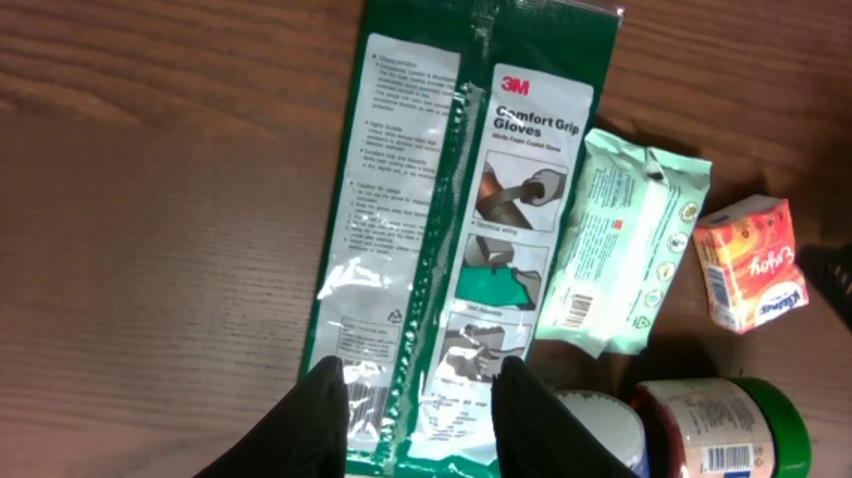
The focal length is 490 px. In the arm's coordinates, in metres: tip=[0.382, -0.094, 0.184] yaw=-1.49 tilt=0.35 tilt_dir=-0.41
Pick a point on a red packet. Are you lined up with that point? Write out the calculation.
Red packet: at (742, 233)
Where the gripper would land: (363, 221)
Gap right in the image ≈ 0.225 m
Gap up in the image ≈ -0.007 m
Image right, in the arm's axes = (cos(yaw), sin(yaw)) = (cos(-1.49), sin(-1.49)) = (0.081, -0.997)
Image up, in the arm's axes = (-sin(yaw), cos(yaw)) = (0.997, 0.081)
Move = gap right × image right + gap up × image up = 0.225 × (0.081, -0.997) + (-0.007) × (0.997, 0.081) = (0.011, -0.225) m
Goal = tip + move = (0.382, -0.094) + (0.011, -0.225) = (0.393, -0.319) m
Length of the move = √(0.011² + (-0.225)²) = 0.225 m
Lined up (within 0.02 m)? 0.225 ≥ 0.02, so no
